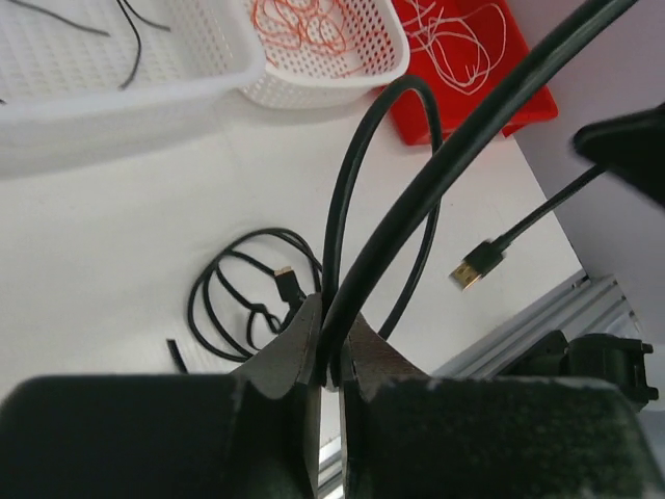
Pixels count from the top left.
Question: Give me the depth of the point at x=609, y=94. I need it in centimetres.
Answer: 64.2cm, roughly.

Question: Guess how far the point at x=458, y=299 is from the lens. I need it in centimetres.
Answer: About 54.3cm.

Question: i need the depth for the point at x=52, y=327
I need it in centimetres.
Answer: I'd say 33.6cm.

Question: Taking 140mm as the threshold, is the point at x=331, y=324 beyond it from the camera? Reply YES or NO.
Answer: NO.

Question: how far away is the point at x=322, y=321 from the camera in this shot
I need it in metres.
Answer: I'd say 0.124m.

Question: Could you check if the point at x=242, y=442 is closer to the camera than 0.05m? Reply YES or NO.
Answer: YES.

